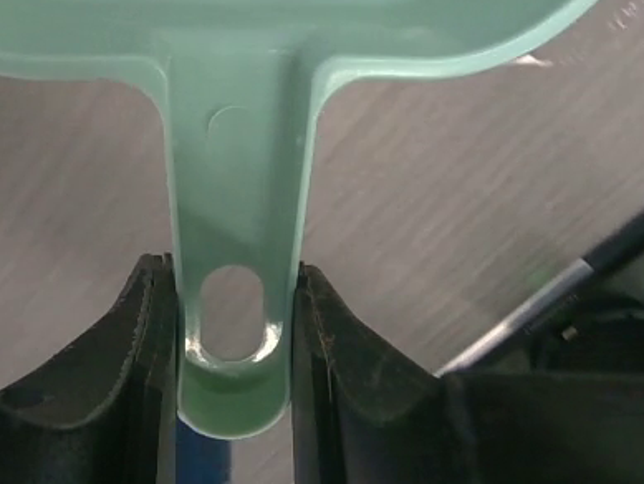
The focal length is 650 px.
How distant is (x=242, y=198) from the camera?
0.387 feet

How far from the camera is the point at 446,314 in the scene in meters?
0.341

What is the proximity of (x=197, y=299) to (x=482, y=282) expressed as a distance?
0.226 m

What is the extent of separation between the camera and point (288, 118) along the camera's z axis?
113mm

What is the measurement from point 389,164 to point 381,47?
17.4 cm

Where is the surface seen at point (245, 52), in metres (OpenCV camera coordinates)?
(-0.013, -0.032, 0.106)

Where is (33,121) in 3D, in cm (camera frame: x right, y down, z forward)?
(-11.7, -4.9, 25.2)

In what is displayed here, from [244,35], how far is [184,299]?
0.168ft

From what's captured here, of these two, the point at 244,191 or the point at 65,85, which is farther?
the point at 65,85

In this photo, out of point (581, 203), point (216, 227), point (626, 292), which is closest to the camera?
point (216, 227)

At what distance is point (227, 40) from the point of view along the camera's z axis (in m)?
0.105

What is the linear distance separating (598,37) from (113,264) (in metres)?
0.228

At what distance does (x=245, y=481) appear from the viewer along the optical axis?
1.360 feet

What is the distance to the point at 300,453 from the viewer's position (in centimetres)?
11.2

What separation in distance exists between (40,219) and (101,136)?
0.054m

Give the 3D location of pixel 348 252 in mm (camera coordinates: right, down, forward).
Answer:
(12, 5, 310)

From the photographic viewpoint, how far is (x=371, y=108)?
26.5cm

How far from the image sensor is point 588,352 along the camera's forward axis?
0.326 meters

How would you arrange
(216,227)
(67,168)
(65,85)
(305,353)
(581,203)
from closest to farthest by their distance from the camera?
(305,353) → (216,227) → (65,85) → (67,168) → (581,203)

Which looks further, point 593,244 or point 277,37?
point 593,244

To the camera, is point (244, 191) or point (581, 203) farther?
point (581, 203)

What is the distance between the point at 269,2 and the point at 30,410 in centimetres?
8.0

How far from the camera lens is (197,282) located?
0.125 meters
